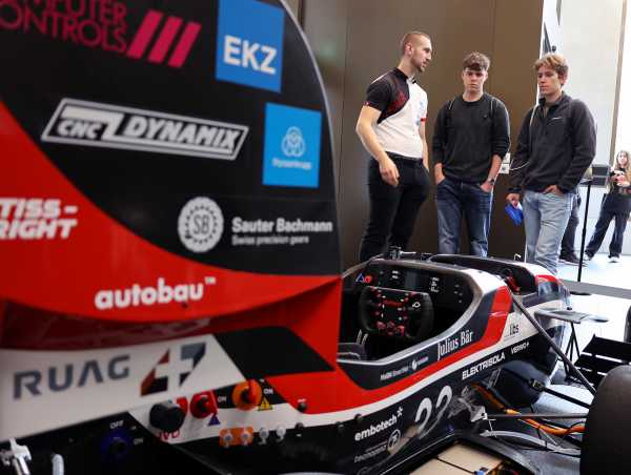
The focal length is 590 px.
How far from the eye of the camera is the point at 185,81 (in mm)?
659

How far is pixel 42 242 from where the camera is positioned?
56 centimetres

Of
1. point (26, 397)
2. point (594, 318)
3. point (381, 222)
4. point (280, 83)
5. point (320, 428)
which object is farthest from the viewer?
point (381, 222)

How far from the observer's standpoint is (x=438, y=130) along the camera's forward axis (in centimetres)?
368

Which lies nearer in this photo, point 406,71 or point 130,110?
point 130,110

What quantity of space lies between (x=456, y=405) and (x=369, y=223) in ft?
4.11

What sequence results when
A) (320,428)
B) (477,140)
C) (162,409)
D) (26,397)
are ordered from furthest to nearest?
1. (477,140)
2. (320,428)
3. (162,409)
4. (26,397)

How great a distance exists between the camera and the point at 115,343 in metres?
0.65

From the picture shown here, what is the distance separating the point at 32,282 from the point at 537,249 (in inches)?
126

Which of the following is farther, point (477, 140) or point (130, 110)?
point (477, 140)

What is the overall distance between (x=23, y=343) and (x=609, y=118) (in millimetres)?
10218

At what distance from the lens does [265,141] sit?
0.73 meters

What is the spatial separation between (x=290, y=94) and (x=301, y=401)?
0.69 m

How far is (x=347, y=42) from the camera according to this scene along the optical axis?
17.1 ft

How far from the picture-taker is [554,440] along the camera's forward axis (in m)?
2.04

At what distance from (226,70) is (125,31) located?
0.41 ft

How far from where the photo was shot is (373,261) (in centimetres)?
209

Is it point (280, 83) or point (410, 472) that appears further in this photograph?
point (410, 472)

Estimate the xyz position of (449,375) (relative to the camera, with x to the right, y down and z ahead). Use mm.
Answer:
(385, 397, 1689)

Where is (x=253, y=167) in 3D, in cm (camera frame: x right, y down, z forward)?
(-8, -9, 73)

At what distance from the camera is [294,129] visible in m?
0.76

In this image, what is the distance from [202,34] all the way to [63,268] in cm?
30

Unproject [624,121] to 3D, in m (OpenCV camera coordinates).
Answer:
(4.84, -1.82, 9.23)
